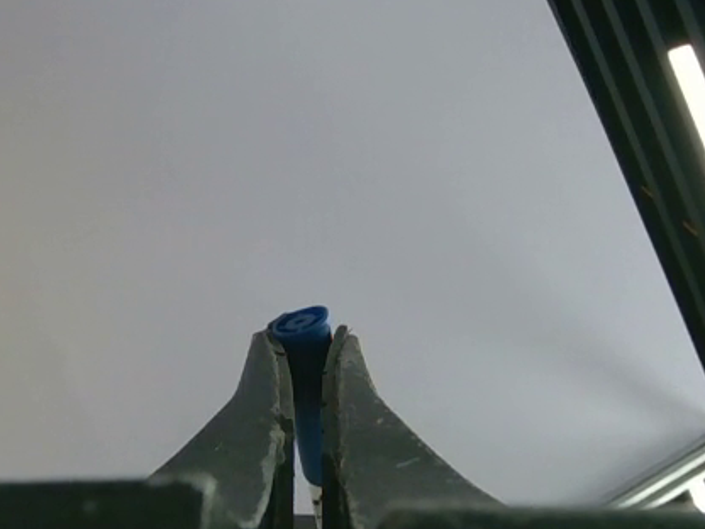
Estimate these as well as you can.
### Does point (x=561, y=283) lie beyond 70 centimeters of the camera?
Yes.

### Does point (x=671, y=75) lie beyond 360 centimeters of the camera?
No.

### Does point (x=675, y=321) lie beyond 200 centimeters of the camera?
No.

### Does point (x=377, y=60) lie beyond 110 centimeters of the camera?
No.

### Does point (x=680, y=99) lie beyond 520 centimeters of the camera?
No.

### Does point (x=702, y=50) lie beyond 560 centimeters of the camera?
No.

